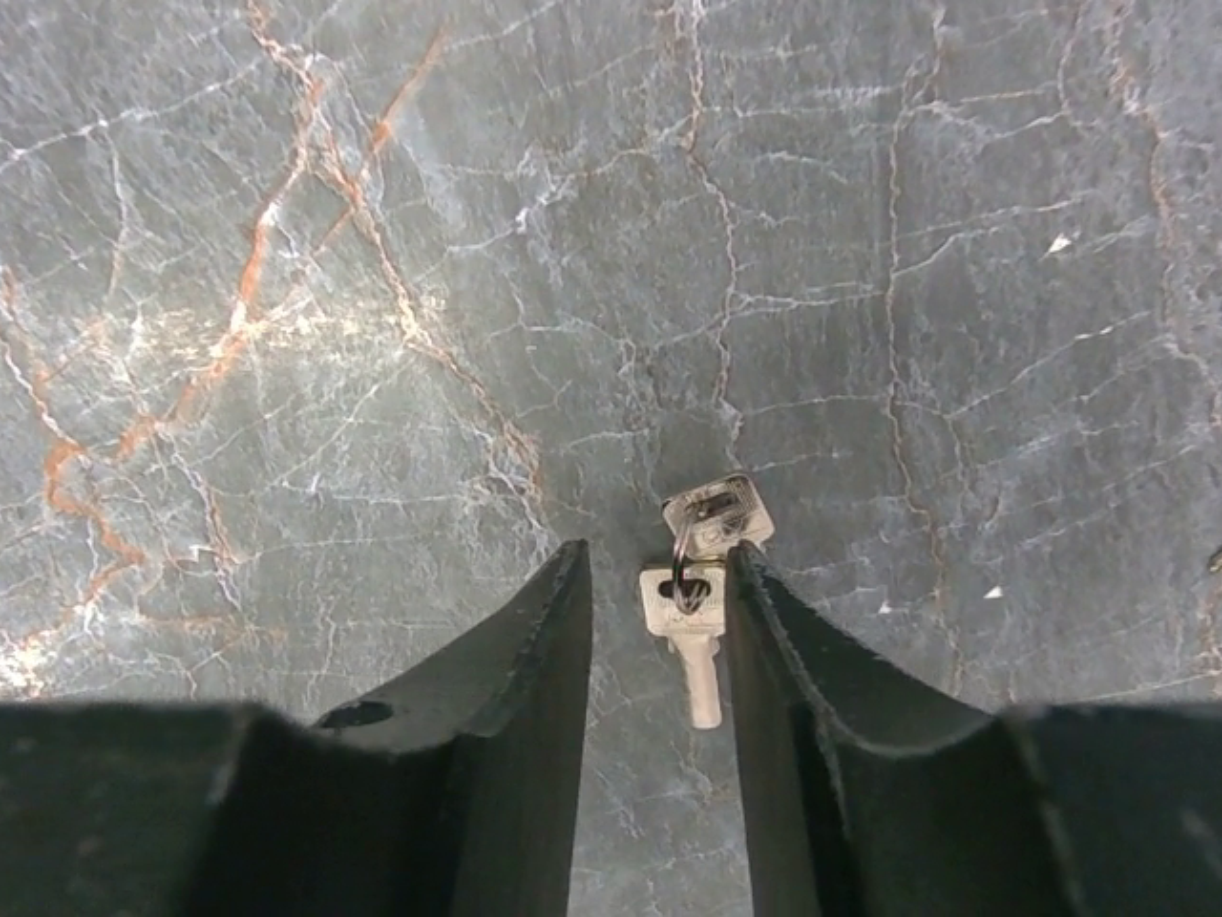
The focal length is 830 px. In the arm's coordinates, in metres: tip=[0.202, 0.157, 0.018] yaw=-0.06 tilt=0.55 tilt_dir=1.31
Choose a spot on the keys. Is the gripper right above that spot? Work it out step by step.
Keys: at (695, 597)
Going straight down, the gripper lands at: (650, 526)
Gap right in the image: about 0.009 m
Gap up in the image: about -0.013 m
Image right, in the arm's axes = (cos(yaw), sin(yaw)) = (cos(-0.06), sin(-0.06)) = (0.998, -0.060)
Image up, in the arm's axes = (-sin(yaw), cos(yaw)) = (0.060, 0.998)
Move = gap right * image right + gap up * image up = 0.009 * (0.998, -0.060) + (-0.013) * (0.060, 0.998) = (0.008, -0.014) m
New position = tip + move = (0.202, 0.157) + (0.008, -0.014) = (0.210, 0.143) m
Distance to move = sqrt(0.008^2 + (-0.014)^2) = 0.016 m
Lined up (within 0.02 m)? 0.016 < 0.02, so yes
